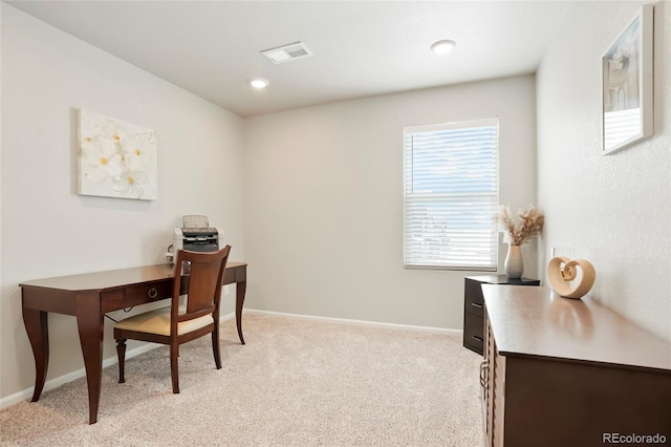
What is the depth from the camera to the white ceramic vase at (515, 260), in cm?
276.8
